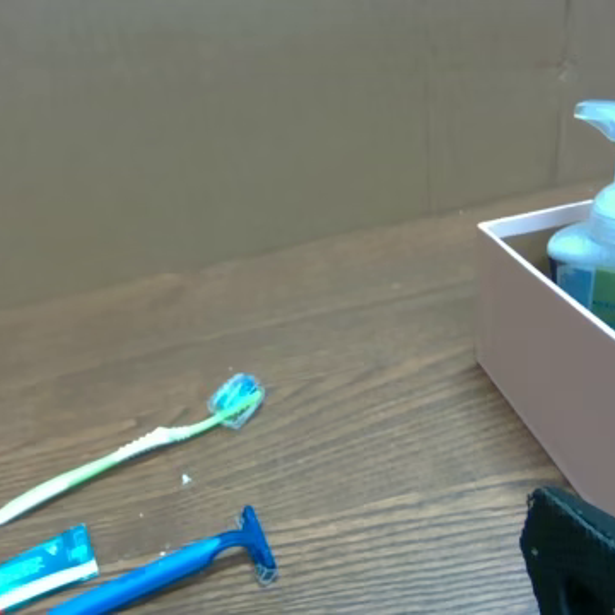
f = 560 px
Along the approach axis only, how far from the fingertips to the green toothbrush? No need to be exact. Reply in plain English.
The green toothbrush lies ahead of the gripper tips, along the gripper axis, by 10 inches.
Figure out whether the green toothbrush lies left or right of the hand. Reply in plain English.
For alignment with the green toothbrush, the direction of travel is left.
